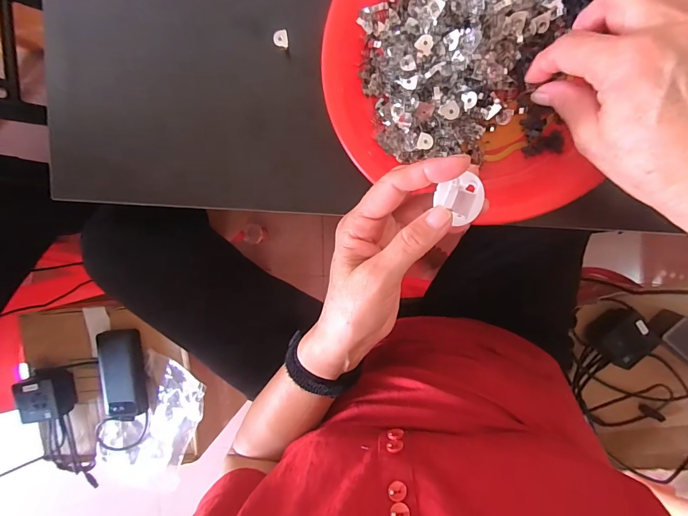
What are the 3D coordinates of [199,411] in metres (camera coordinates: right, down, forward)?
(-0.243, 0.259, 0.597)

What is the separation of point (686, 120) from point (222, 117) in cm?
30.9

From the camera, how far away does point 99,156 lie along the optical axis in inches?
12.76

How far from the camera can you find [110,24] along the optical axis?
11.70 inches

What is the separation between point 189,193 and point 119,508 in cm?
170.7

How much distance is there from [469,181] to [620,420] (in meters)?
0.697

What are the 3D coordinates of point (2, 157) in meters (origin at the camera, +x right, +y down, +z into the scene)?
(-0.564, -0.166, 0.585)

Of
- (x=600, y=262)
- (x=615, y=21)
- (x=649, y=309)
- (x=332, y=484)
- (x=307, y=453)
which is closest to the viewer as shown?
(x=615, y=21)

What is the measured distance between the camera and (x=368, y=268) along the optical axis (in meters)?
0.216

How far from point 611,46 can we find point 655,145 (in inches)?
2.13

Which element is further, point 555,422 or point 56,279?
point 56,279

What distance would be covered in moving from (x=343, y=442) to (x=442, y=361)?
126 mm

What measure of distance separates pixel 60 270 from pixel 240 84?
70.5 cm

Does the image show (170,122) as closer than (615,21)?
No

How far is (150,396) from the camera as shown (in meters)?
0.635

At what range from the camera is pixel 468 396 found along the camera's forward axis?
311mm

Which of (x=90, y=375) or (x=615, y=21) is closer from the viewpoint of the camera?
(x=615, y=21)

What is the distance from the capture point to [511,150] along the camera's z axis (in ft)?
0.901

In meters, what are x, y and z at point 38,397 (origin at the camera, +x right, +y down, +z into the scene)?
(-0.521, 0.238, 0.603)

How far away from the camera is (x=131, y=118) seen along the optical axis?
31.4 centimetres

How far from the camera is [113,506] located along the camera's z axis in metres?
1.412

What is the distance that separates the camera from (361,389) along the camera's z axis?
327 millimetres

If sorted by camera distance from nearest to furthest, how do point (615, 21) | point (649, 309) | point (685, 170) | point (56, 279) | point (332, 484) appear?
1. point (685, 170)
2. point (615, 21)
3. point (332, 484)
4. point (649, 309)
5. point (56, 279)
